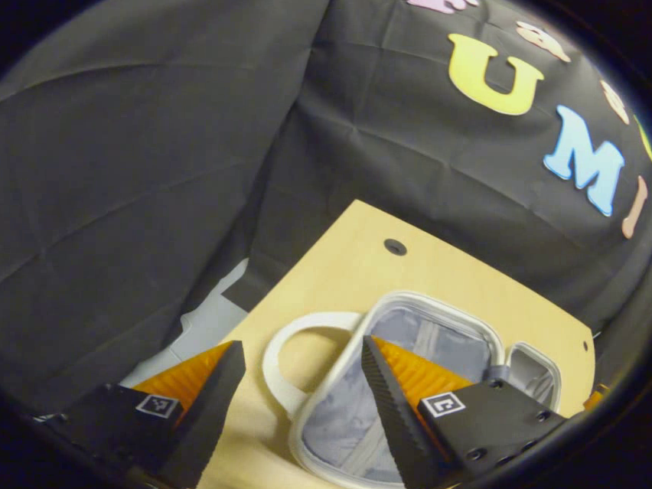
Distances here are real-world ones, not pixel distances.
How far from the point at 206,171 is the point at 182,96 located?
0.305m

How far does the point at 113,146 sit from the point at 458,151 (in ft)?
3.363

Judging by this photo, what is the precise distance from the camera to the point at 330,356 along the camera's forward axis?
0.996 ft

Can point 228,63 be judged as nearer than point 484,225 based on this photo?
Yes

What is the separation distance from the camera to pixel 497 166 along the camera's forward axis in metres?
0.675

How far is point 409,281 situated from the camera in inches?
19.87

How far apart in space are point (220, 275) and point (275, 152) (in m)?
0.778

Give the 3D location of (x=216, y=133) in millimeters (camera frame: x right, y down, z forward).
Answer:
(-336, -395, 636)

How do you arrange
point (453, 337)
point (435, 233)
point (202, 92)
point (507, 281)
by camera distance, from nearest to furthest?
point (453, 337), point (202, 92), point (507, 281), point (435, 233)

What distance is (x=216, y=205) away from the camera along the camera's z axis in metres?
0.836

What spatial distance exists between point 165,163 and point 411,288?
2.304ft

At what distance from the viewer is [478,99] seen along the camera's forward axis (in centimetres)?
57.6

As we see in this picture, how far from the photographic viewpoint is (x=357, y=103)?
80.0cm

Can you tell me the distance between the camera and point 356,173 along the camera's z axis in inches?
37.95

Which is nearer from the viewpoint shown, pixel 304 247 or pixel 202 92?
pixel 202 92

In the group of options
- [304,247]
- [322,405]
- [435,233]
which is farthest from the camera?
[304,247]

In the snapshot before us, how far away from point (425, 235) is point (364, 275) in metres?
0.349

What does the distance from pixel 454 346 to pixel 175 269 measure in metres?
0.881

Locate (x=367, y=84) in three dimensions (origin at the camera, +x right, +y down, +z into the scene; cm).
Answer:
(17.6, -68.3, 73.4)

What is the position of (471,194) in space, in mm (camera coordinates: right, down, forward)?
(544, -204, 780)

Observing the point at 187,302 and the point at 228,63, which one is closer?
the point at 228,63

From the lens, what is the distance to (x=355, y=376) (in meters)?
0.242

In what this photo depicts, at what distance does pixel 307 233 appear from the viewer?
1256 mm
